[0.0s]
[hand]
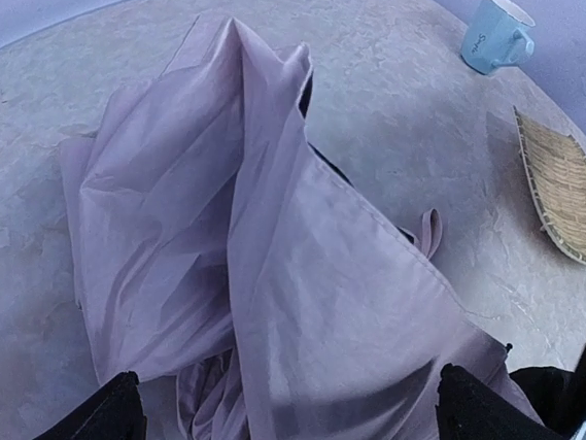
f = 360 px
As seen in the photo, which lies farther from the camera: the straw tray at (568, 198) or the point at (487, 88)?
The point at (487, 88).
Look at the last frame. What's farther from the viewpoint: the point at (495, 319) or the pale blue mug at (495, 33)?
The pale blue mug at (495, 33).
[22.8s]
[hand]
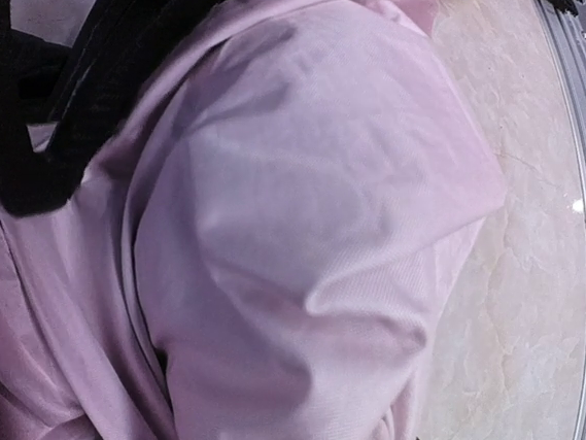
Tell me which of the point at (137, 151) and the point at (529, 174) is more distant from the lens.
The point at (529, 174).
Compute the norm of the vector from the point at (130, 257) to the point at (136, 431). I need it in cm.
Approximately 4.4 cm.
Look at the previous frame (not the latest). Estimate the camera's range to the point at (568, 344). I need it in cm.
Approximately 26.9 cm.
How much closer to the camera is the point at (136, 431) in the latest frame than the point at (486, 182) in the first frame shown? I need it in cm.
27.4 cm.
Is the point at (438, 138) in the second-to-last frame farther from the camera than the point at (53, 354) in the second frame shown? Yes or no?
Yes.
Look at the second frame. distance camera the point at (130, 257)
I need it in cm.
Approximately 7.9 cm.
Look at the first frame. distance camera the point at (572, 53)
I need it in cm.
Approximately 48.8 cm.
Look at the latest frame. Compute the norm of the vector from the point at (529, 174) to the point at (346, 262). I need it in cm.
Approximately 15.6 cm.
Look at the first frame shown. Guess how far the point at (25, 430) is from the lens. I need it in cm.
Approximately 15.8 cm.
